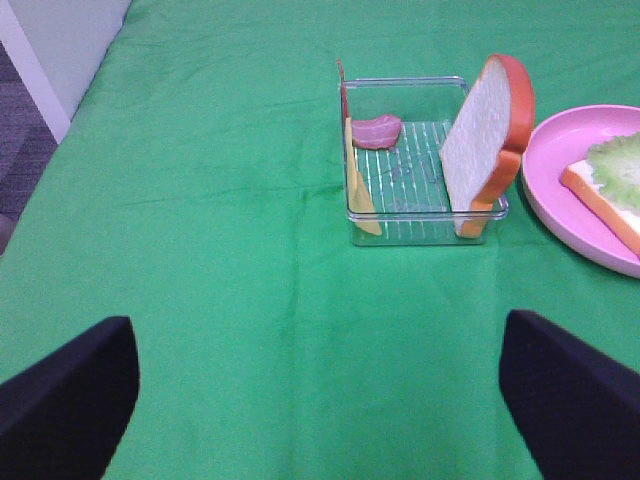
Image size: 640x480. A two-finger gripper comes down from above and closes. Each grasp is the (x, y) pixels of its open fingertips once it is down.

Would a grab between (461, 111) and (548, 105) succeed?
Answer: Yes

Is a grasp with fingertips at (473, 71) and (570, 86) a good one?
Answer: No

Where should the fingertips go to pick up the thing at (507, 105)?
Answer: [[327, 197], [385, 191]]

